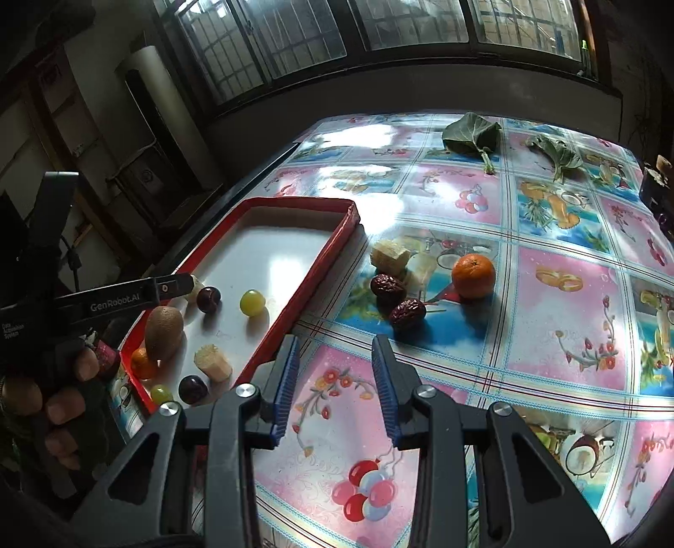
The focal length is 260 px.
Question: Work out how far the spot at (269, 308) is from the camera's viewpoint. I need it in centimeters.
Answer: 24.6 cm

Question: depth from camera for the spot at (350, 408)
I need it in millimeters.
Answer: 165 mm

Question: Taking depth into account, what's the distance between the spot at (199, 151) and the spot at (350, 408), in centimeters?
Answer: 203.6 cm

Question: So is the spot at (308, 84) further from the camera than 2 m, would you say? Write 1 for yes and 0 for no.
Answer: 0

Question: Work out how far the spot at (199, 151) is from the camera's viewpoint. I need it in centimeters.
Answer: 159.1 cm

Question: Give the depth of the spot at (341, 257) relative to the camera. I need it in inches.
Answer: 10.5 in

